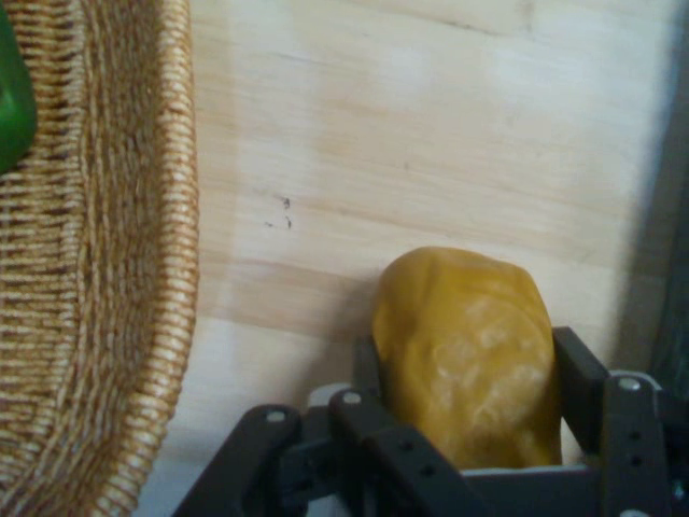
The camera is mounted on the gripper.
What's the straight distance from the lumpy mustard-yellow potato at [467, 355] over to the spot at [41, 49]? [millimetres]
That's roughly 187 millimetres.
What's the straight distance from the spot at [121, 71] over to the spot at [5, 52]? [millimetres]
That's roughly 36 millimetres.
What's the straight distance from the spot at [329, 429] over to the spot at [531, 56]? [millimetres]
That's roughly 190 millimetres.
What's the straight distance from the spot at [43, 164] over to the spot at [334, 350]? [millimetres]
That's roughly 119 millimetres.
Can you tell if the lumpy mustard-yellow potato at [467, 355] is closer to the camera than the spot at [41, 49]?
yes
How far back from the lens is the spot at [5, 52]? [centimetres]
That's 20.5 centimetres.
